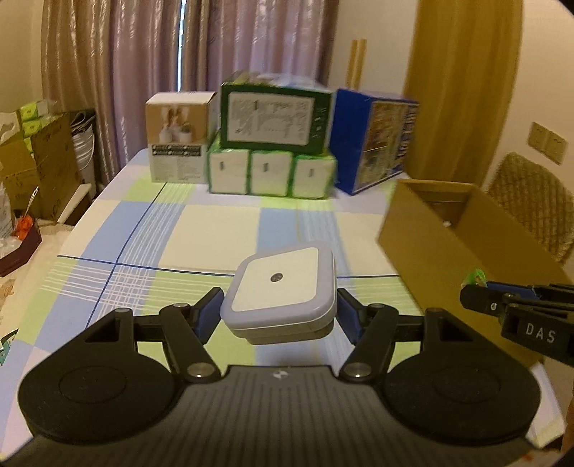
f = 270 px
(1) 0.2 m — is the surface at <231, 310> closer than that to the camera?
A) Yes B) No
Solution: A) Yes
(2) 0.2 m — is the surface at <122, 207> closer than that to the camera?
A) No B) Yes
Solution: A) No
(3) 0.63 m — is the surface at <87, 139> closer than that to the camera?
A) Yes B) No
Solution: B) No
(4) 0.7 m — is the surface at <210, 70> closer than that to the camera?
A) No B) Yes
Solution: A) No
(5) 0.7 m — is the surface at <369, 236> closer than that to the camera?
A) Yes B) No
Solution: A) Yes
(6) 0.5 m — is the surface at <489, 137> closer than that to the camera?
A) Yes B) No
Solution: B) No
(7) distance camera the surface at <77, 73>
A) 1.071 m B) 0.521 m
Solution: A) 1.071 m
